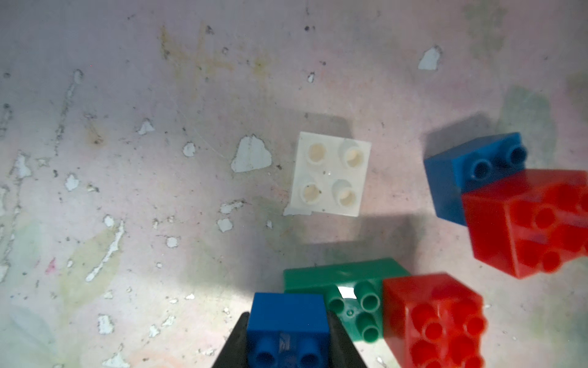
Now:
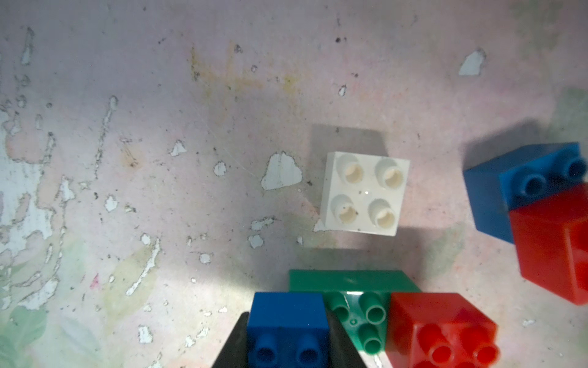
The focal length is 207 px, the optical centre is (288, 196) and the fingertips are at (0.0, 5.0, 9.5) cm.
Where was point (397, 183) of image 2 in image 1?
[358, 164]
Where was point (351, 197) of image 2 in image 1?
[314, 176]
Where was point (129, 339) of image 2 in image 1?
[87, 330]
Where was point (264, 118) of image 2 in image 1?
[235, 100]
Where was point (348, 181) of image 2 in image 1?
[312, 160]
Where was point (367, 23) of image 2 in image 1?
[334, 14]
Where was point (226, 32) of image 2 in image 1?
[197, 12]
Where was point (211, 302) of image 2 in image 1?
[177, 288]
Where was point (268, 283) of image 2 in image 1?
[237, 269]
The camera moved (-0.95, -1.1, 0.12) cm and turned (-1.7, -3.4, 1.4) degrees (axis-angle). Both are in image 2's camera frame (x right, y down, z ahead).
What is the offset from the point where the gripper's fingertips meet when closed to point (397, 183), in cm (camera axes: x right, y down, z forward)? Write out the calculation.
In image 1: (358, 164)
Lens distortion: small
Without the rotation = (358, 164) rotated by (1.7, 3.4, -1.4) degrees = (371, 155)
Parallax in y = 155 - 183 = -28 px
Pixels from centre = 155 - 196 = -41 px
Depth = (focal length * move down - pixels from centre * move ahead) / parallax = (207 * (-1.1) - (-41) * 0.12) / (-28) = (-227.7 - (-4.92)) / (-28) = -222.78 / (-28) = 8.0 cm
Right of the camera = (x - centre x) * depth / focal length = (397 - 288) * 8.0 / 207 = 4.2 cm
Down from the camera = (y - centre y) * depth / focal length = (183 - 196) * 8.0 / 207 = -0.5 cm
From the fingertips = (right, down, depth) - fingertips = (4.2, -0.5, 8.0) - (0.0, 5.0, 9.5) = (4.2, -5.5, -1.5) cm
Between the fingers? no
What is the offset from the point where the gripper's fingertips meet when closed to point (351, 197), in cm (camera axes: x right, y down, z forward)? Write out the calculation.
In image 1: (314, 176)
Lens distortion: small
Without the rotation = (314, 176) rotated by (1.7, 3.4, -1.4) degrees = (326, 169)
Parallax in y = 169 - 197 = -28 px
Pixels from centre = 169 - 196 = -27 px
Depth = (focal length * move down - pixels from centre * move ahead) / parallax = (207 * (-1.1) - (-27) * 0.12) / (-28) = (-227.7 - (-3.24)) / (-28) = -224.46 / (-28) = 8.0 cm
Right of the camera = (x - centre x) * depth / focal length = (351 - 288) * 8.0 / 207 = 2.4 cm
Down from the camera = (y - centre y) * depth / focal length = (197 - 196) * 8.0 / 207 = 0.0 cm
From the fingertips = (right, down, depth) - fingertips = (2.4, 0.0, 8.0) - (0.0, 5.0, 9.5) = (2.4, -5.0, -1.5) cm
Between the fingers? no
